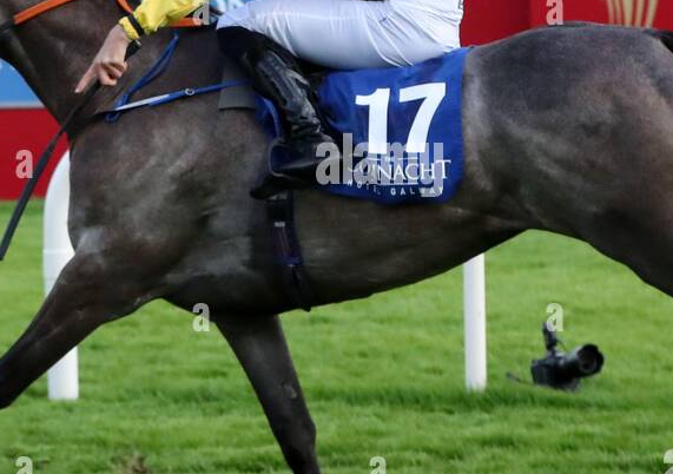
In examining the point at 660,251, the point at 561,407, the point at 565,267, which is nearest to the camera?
the point at 660,251

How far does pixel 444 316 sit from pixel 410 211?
8.37 metres

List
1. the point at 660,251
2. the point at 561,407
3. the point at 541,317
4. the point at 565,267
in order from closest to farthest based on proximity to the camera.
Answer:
1. the point at 660,251
2. the point at 561,407
3. the point at 541,317
4. the point at 565,267

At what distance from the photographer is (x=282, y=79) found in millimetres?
9758

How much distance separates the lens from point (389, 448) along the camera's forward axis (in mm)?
12635

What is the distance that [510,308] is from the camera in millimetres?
18416

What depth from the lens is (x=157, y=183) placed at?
32.9 feet

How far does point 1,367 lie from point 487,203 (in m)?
1.35

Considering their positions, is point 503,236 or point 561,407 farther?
point 561,407

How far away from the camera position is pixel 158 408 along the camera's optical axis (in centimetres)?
1417

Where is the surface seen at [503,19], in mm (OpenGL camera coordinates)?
(1180, 1533, -27670)

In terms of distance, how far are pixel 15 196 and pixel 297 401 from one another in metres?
18.2

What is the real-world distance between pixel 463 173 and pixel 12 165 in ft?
62.5

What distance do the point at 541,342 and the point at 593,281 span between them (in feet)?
13.1

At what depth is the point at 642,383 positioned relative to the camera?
47.5 feet

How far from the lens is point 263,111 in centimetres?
999

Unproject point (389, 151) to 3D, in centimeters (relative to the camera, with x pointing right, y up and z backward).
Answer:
(13, 21, -959)

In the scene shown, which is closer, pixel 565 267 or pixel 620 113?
pixel 620 113

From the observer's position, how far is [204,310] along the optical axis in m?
10.4

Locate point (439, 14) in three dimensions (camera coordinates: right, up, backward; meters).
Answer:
(0.26, 0.56, -9.98)

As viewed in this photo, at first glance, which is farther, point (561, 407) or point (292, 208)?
point (561, 407)

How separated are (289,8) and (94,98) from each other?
2.04ft

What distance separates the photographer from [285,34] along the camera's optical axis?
9.99m
